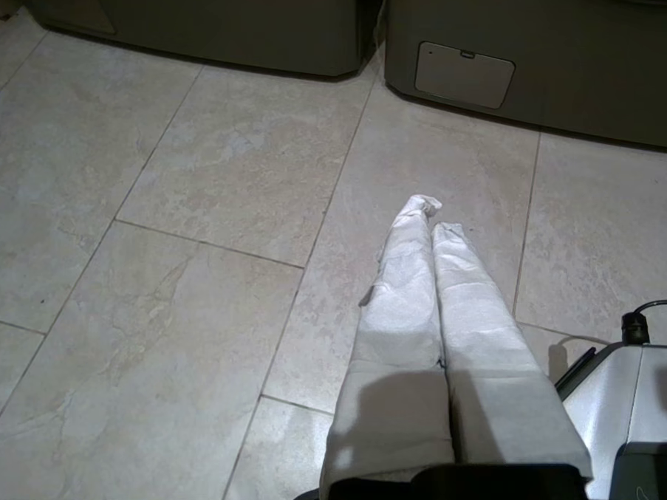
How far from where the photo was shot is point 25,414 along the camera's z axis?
2.380 ft

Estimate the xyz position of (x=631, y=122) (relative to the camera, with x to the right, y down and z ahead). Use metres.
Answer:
(0.535, -0.231, 0.811)

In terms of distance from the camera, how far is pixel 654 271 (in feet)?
2.495

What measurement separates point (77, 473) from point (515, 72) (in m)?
0.898

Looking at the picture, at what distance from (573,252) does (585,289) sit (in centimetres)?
6.7

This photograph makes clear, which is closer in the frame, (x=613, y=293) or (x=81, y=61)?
(x=613, y=293)

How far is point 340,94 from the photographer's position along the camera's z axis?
0.962 m

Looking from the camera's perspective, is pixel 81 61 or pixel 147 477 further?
pixel 81 61

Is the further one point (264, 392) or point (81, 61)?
point (81, 61)

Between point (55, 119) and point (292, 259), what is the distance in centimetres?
54.7

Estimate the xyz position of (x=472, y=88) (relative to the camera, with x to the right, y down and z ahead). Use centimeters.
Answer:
(25.1, -29.3, 84.9)

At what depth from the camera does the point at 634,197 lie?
826 mm

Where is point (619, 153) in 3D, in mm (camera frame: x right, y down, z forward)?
(549, -187, 869)

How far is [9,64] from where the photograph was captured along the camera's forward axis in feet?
3.375

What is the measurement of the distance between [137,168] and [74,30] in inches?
13.91

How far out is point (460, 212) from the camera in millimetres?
833

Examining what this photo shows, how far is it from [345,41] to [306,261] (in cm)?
41.0

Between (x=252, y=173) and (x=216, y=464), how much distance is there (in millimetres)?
483

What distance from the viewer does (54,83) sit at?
1.003 m

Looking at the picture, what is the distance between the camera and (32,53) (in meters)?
1.041

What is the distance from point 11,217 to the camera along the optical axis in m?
0.874
